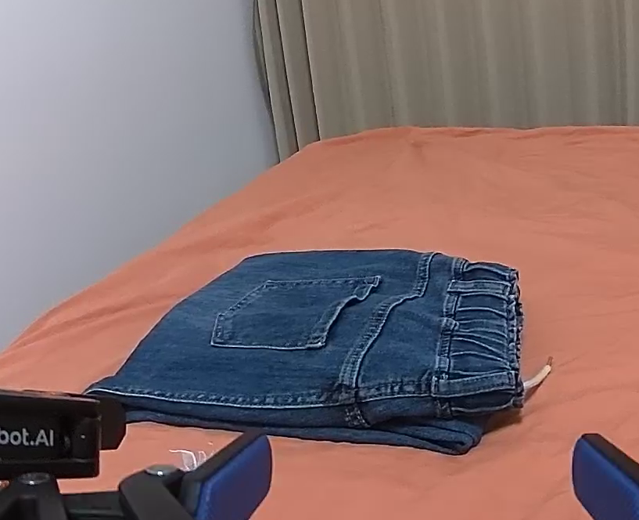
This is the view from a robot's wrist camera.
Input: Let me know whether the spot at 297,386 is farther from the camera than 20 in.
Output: no
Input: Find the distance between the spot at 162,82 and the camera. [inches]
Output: approx. 65.4 in
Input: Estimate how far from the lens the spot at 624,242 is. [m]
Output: approx. 0.639 m
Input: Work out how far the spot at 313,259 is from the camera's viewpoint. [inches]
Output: approx. 23.1 in
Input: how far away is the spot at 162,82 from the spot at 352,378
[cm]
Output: approx. 149.9 cm
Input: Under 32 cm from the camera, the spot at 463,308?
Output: no
